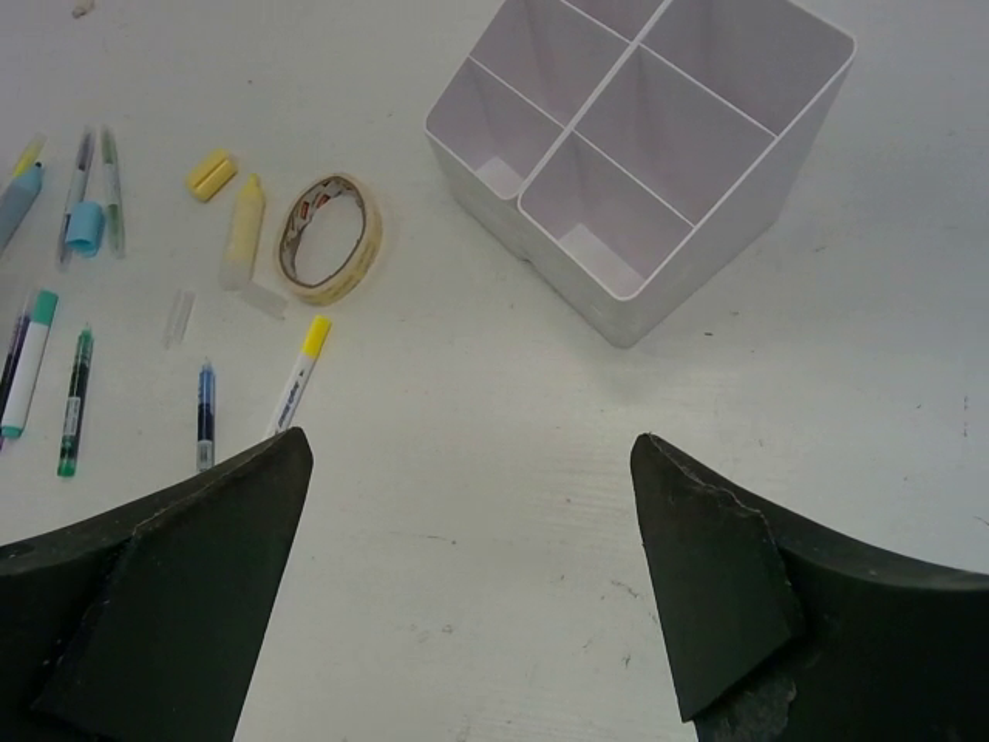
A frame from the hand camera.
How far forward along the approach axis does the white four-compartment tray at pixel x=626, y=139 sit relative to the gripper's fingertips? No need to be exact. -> about 271 millimeters
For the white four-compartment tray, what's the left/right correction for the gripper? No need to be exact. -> right 86 millimeters
